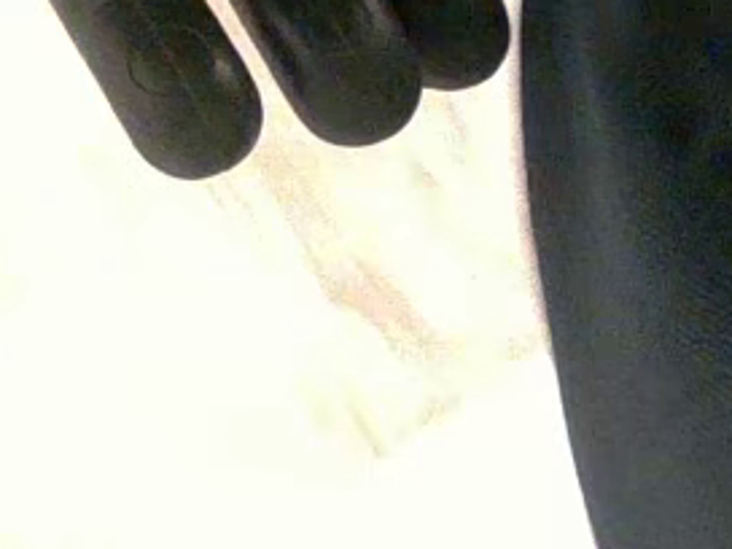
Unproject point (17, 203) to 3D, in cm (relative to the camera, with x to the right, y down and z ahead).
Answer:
(-18.7, -4.0, 59.1)

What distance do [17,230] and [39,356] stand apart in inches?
2.75

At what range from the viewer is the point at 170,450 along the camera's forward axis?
627 mm

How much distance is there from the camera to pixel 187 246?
2.033 ft

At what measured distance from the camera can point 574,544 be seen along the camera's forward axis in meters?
0.515

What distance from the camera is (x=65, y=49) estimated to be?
59.0cm

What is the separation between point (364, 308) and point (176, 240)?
120 millimetres

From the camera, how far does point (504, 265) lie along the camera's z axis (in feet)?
2.229

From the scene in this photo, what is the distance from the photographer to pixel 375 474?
0.665 meters

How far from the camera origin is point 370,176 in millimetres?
648

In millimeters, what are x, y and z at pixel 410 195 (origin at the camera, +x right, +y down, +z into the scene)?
(28, -50, 657)

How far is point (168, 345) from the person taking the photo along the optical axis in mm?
622

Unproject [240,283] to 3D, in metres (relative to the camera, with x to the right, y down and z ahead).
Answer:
(-0.072, 0.004, 0.631)

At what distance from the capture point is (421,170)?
65.8 cm
